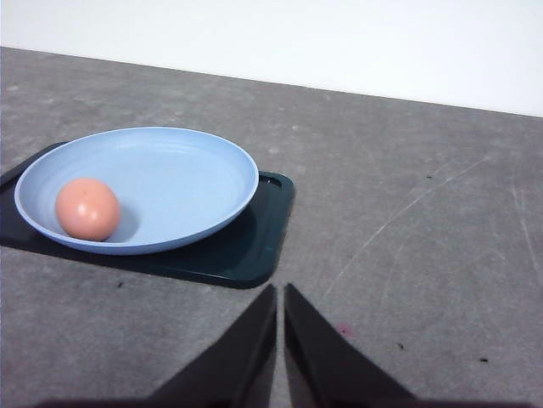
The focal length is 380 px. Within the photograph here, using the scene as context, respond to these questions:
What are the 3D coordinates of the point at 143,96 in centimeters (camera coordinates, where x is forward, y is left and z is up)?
(58.9, 20.6, 16.3)

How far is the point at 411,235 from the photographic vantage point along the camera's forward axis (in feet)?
1.157

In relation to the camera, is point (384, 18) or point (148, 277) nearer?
point (148, 277)

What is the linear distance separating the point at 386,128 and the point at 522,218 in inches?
9.14

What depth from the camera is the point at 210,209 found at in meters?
0.343

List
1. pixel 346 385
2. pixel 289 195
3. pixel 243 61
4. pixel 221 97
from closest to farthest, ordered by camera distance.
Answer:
pixel 346 385
pixel 289 195
pixel 221 97
pixel 243 61

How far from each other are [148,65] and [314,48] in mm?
314

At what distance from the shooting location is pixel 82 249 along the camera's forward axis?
0.876 ft

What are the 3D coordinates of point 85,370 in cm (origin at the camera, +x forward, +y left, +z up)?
(21.9, 11.0, -9.5)

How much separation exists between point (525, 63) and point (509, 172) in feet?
0.872

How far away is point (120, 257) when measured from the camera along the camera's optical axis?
0.284m

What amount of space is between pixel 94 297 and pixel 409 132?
1.539 feet

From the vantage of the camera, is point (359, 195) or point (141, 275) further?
point (359, 195)

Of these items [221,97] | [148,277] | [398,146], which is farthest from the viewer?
[221,97]

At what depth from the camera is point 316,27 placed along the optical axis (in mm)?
650

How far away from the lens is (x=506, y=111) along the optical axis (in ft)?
2.203

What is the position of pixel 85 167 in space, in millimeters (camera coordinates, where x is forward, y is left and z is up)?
(372, 187, 35)

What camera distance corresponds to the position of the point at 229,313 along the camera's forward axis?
0.261 meters

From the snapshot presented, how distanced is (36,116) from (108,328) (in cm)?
38.0

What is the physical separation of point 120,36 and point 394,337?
27.86 inches

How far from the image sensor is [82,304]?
257mm

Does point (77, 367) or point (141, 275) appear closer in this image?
point (77, 367)

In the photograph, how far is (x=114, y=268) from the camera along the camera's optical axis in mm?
287
